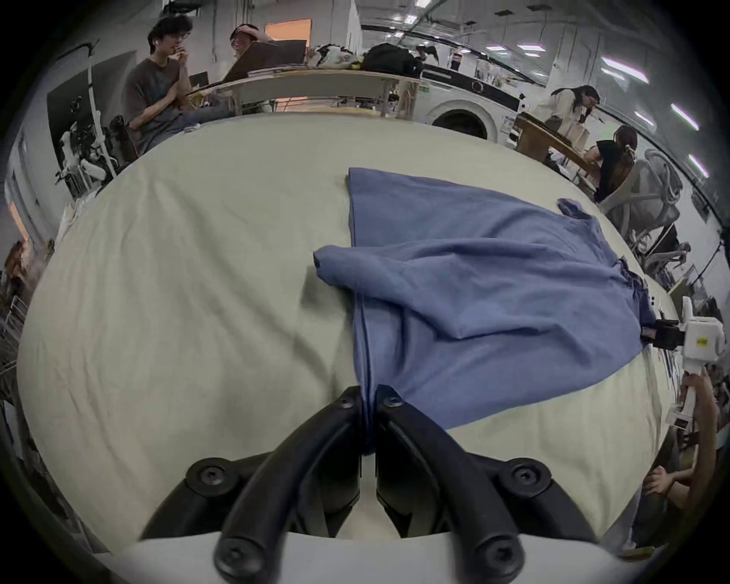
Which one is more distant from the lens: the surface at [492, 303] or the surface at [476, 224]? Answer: The surface at [476, 224], it's more distant.
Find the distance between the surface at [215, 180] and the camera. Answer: Roughly 23.3 cm from the viewpoint.
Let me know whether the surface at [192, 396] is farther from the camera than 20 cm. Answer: no
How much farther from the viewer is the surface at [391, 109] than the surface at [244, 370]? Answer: The surface at [391, 109] is farther by 73.7 cm.
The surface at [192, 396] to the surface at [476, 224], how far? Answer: Looks like 29.3 cm.
